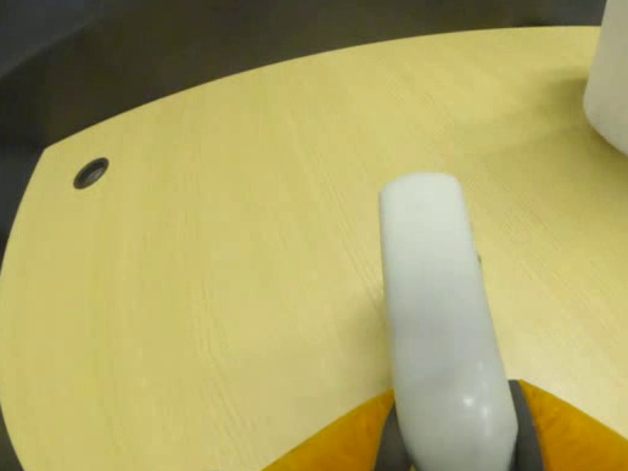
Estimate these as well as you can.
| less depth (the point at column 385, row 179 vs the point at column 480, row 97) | The point at column 385, row 179. |
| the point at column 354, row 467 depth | 0.093 m. |
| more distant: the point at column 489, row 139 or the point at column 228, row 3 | The point at column 228, row 3. |
